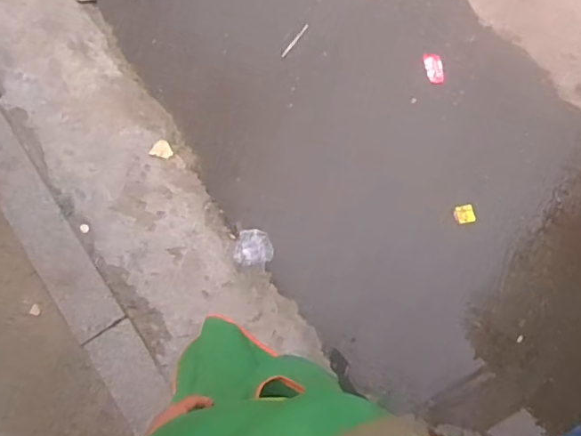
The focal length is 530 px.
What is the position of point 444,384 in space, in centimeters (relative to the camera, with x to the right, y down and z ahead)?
(45.4, 49.3, 155.2)

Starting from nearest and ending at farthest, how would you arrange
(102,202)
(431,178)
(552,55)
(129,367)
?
(129,367)
(102,202)
(431,178)
(552,55)

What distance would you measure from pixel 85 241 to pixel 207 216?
0.359 metres

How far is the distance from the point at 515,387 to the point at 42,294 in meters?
1.378

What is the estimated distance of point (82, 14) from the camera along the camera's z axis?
182.3 cm

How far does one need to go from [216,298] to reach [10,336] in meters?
0.537

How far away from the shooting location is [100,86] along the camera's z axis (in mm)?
1720

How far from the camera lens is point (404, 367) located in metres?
1.547

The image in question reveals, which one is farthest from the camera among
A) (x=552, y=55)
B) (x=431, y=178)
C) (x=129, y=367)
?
(x=552, y=55)

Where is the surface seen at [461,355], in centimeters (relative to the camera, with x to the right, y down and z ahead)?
(51.1, 41.1, 157.4)

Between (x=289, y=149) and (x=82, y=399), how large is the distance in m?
0.974

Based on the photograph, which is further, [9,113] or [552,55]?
[552,55]

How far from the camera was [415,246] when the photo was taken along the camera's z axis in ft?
5.366

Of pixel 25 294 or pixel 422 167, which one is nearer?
pixel 25 294

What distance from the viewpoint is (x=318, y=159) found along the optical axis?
5.762ft

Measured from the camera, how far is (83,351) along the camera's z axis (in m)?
1.368

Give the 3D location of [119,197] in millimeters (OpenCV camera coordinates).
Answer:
(-502, -59, 1546)

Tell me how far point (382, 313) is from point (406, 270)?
6.00 inches

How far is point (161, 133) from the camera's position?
5.627ft

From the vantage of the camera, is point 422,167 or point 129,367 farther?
point 422,167

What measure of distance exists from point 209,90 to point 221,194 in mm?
412

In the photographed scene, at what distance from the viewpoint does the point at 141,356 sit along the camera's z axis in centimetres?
139.9

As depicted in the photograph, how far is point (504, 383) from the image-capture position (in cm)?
158.2
